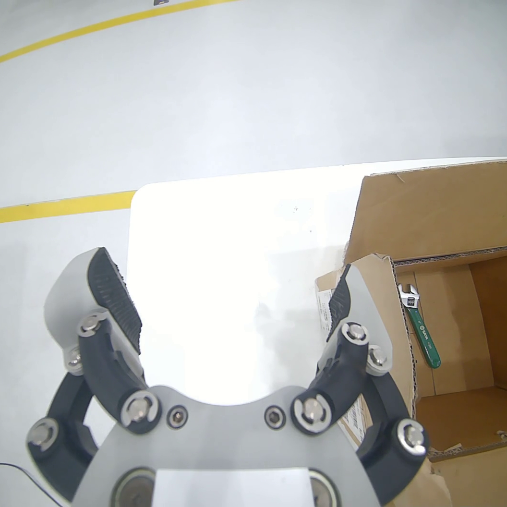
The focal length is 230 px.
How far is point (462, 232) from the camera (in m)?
0.248
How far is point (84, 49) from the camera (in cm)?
151.3
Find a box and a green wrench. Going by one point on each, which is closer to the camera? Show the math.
Box: at (449, 211), depth ≈ 22.9 cm
Green wrench: at (421, 331), depth ≈ 38.9 cm
Comparison: 22.9 < 38.9
Closer: box
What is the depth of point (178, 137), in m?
1.286
